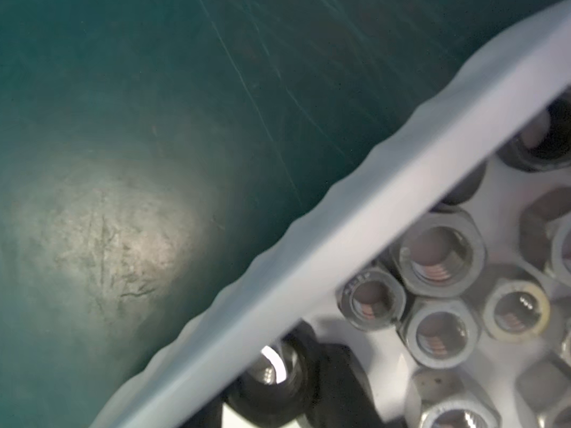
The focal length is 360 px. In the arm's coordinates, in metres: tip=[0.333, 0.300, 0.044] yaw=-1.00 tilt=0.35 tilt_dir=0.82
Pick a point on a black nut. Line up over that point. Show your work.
Black nut: pixel (267, 386)
Spot straight below the gripper: (275, 388)
Offset right in the image ≈ -0.002 m
Offset up in the image ≈ 0.005 m
Image right, in the arm's axes = (cos(yaw), sin(yaw)) = (cos(-1.00), sin(-1.00)) = (0.540, -0.841)
Image up, in the arm's axes = (-sin(yaw), cos(yaw)) = (0.841, 0.540)
Move = offset right · image right + offset up · image up = -0.002 · (0.540, -0.841) + 0.005 · (0.841, 0.540) = (0.003, 0.004) m
New position = tip + move = (0.333, 0.300) + (0.003, 0.004) = (0.336, 0.304) m
Length of the move = √(0.003² + 0.004²) = 0.005 m
Lined up already (within 0.02 m)? 0.005 < 0.02, so yes
